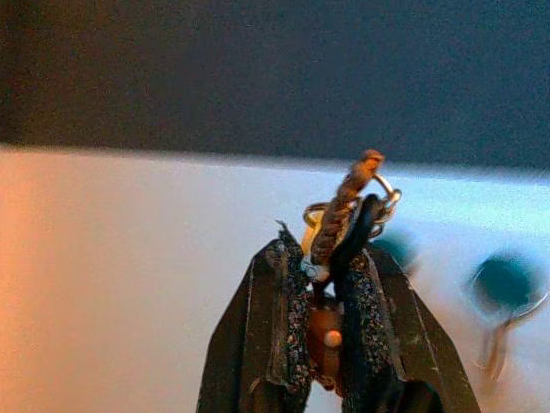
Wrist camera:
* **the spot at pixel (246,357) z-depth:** 68 mm
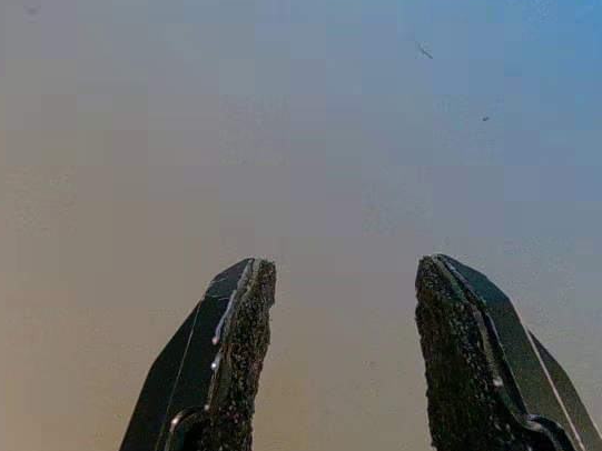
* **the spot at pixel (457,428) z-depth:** 81 mm
